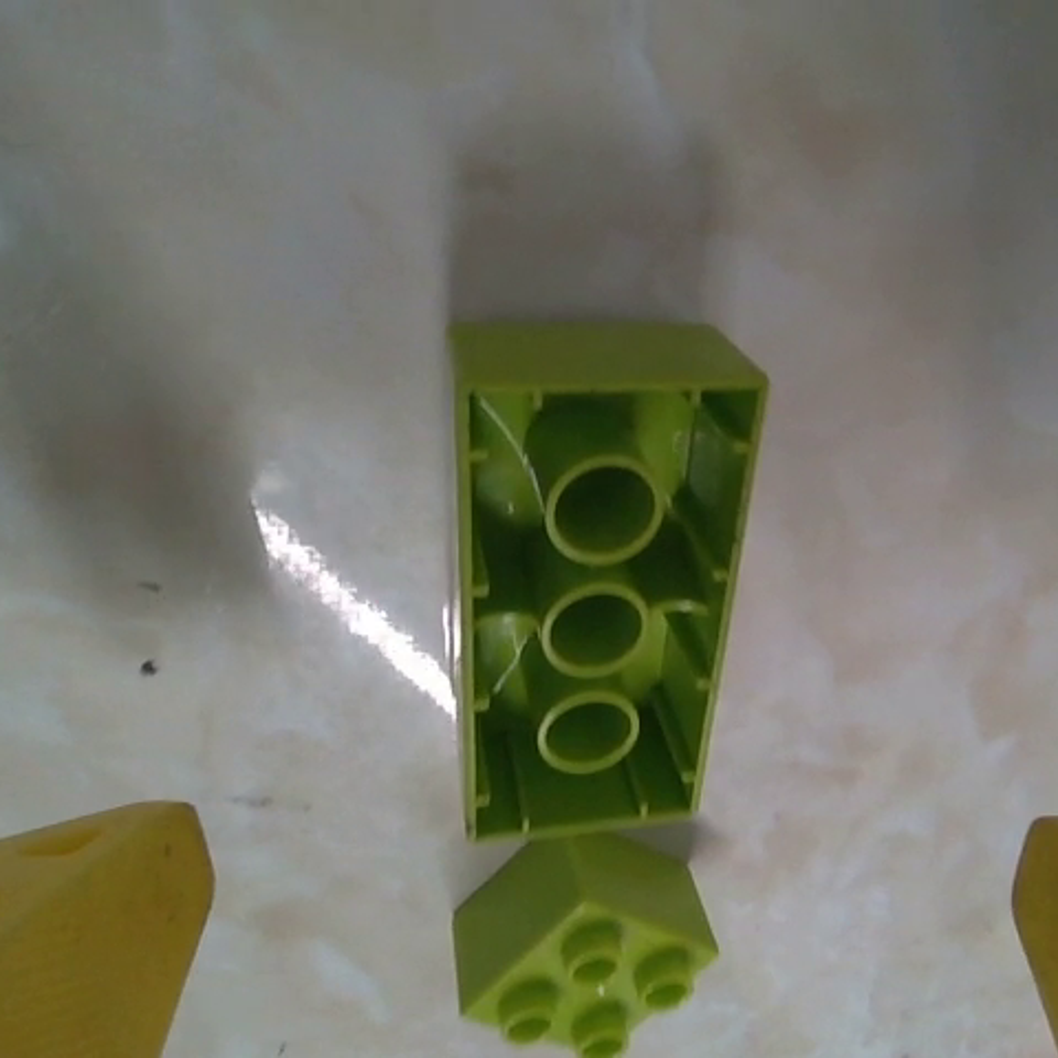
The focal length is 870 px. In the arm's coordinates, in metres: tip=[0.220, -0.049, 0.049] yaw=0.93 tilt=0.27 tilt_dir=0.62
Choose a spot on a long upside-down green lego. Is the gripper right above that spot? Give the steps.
Long upside-down green lego: pixel (600, 585)
Where the gripper would land: (576, 732)
Offset right in the image ~ 0.003 m
Offset up in the image ~ 0.023 m
Image right, in the arm's axes = (cos(yaw), sin(yaw)) = (cos(0.93), sin(0.93)) = (0.598, 0.802)
Image up, in the arm's axes = (-sin(yaw), cos(yaw)) = (-0.802, 0.598)
Move = offset right * image right + offset up * image up = 0.003 * (0.598, 0.802) + 0.023 * (-0.802, 0.598) = (-0.017, 0.016) m
Target = tip + move = (0.220, -0.049) + (-0.017, 0.016) = (0.203, -0.033) m
Distance to move = sqrt((-0.017)**2 + 0.016**2) = 0.023 m
Lined up (within 0.02 m)? 0.023 >= 0.02, so no
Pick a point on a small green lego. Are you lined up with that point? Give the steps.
Small green lego: pixel (585, 937)
Where the gripper would land: (576, 732)
Offset right in the image ~ 0.001 m
Offset up in the image ~ -0.044 m
Image right, in the arm's axes = (cos(yaw), sin(yaw)) = (cos(0.93), sin(0.93)) = (0.598, 0.802)
Image up, in the arm's axes = (-sin(yaw), cos(yaw)) = (-0.802, 0.598)
Move = offset right * image right + offset up * image up = 0.001 * (0.598, 0.802) + (-0.044) * (-0.802, 0.598) = (0.036, -0.026) m
Target = tip + move = (0.220, -0.049) + (0.036, -0.026) = (0.256, -0.075) m
Distance to move = sqrt(0.036**2 + (-0.026)**2) = 0.044 m
Lined up (within 0.02 m)? 0.044 >= 0.02, so no
